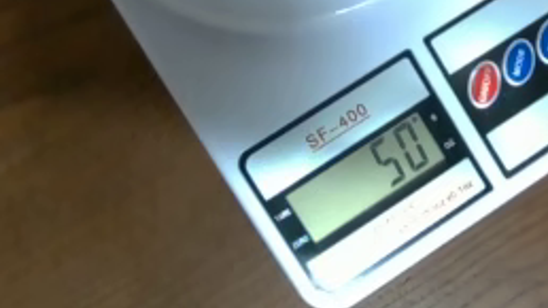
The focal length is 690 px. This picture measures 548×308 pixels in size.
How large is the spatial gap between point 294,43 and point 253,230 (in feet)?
0.22

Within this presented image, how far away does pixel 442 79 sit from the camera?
8.84 inches

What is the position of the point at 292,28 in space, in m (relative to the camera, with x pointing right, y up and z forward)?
(0.006, 0.039, 0.214)

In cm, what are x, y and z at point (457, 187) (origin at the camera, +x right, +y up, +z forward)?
(6.1, -1.1, 22.6)

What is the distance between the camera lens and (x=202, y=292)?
241 mm

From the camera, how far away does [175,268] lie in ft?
0.79

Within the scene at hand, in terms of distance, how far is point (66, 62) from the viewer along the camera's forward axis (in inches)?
9.69

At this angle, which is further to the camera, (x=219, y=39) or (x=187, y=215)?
(x=187, y=215)

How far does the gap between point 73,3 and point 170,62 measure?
0.05 m

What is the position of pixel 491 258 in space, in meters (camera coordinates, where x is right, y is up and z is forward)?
(0.077, -0.037, 0.240)

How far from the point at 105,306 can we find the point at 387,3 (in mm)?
139

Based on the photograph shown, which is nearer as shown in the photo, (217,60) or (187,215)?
(217,60)

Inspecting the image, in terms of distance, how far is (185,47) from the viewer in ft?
0.73

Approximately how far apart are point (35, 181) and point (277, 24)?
0.10 metres

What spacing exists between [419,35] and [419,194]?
5.3cm

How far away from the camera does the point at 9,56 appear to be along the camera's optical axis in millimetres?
246

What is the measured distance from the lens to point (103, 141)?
0.802 feet

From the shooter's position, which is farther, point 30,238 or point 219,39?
point 30,238

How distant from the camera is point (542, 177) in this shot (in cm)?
24.1

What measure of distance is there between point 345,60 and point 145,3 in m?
0.07

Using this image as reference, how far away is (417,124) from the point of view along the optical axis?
225 mm
